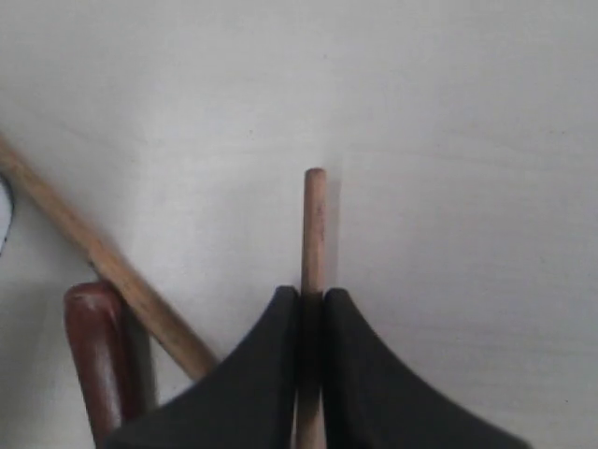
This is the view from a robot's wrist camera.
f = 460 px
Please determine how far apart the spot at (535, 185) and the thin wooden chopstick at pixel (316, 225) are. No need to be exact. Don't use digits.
six centimetres
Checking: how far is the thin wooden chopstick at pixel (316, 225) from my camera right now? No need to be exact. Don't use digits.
twelve centimetres
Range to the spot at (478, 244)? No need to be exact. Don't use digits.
twelve centimetres
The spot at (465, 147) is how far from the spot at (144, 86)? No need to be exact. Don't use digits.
nine centimetres
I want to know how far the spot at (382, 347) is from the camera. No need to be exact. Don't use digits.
nine centimetres
